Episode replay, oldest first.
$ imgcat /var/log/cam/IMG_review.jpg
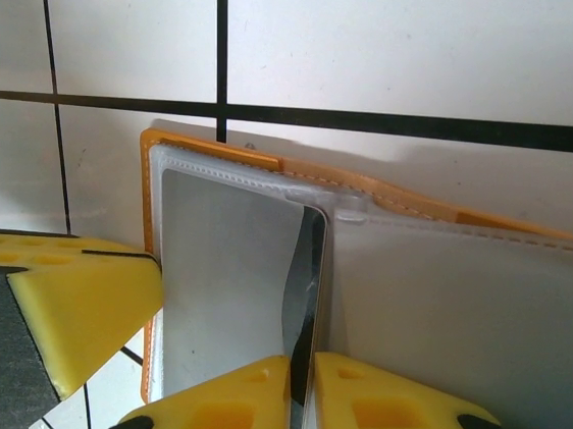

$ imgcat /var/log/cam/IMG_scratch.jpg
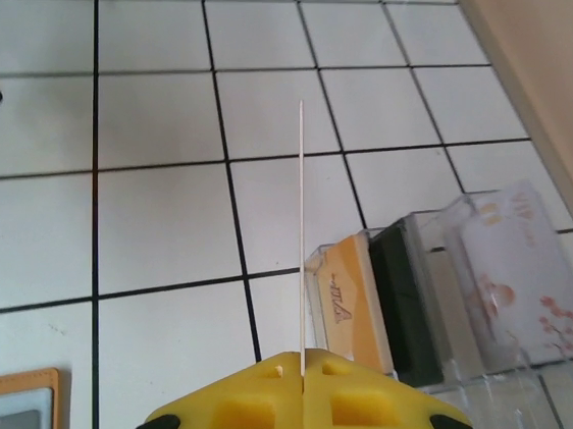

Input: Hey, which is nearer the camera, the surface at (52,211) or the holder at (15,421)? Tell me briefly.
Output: I'd say the holder at (15,421).
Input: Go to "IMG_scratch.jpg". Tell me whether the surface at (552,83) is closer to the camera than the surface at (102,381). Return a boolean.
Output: false
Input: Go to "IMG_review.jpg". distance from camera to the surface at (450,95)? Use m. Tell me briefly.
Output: Estimated at 0.071 m.
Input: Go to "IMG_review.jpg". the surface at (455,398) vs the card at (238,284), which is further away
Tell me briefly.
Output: The card at (238,284) is farther.
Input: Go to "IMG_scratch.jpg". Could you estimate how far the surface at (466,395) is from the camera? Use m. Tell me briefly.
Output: 0.270 m from the camera.
